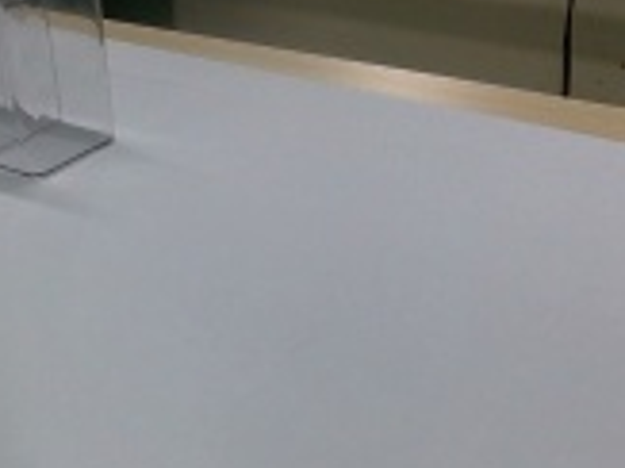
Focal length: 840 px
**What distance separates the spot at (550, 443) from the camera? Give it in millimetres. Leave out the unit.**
241

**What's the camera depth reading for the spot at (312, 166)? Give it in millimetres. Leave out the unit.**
399

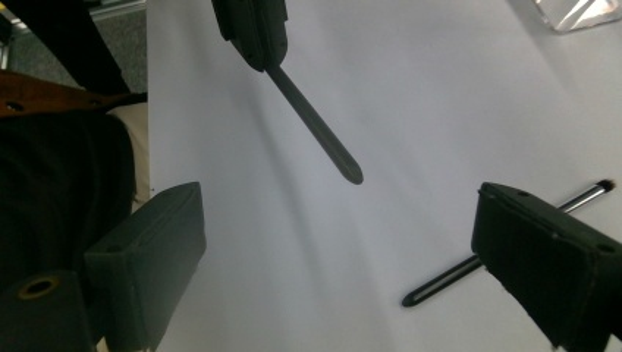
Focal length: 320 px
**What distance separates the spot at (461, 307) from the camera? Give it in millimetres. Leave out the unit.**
183

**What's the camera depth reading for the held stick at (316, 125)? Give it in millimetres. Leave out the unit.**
138

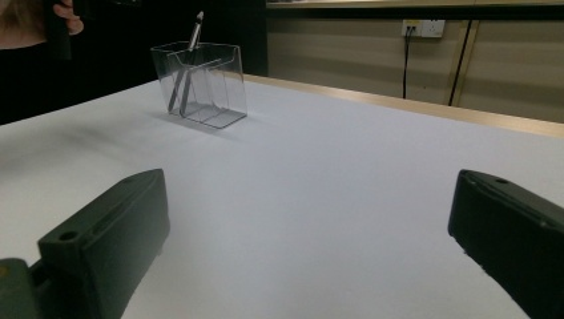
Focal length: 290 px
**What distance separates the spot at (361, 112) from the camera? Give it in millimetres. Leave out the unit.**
421

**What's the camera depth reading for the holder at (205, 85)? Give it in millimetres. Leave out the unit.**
374

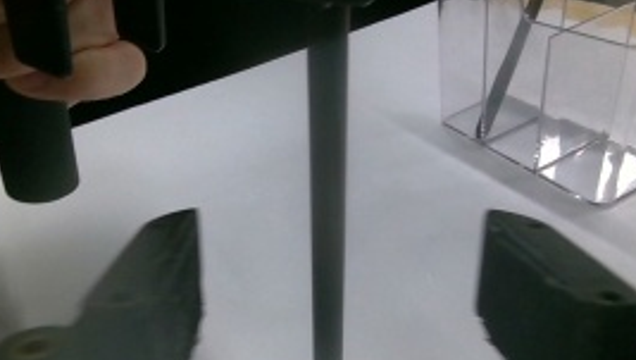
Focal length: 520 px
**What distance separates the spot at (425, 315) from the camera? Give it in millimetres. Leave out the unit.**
227

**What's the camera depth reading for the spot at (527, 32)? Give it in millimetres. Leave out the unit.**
260

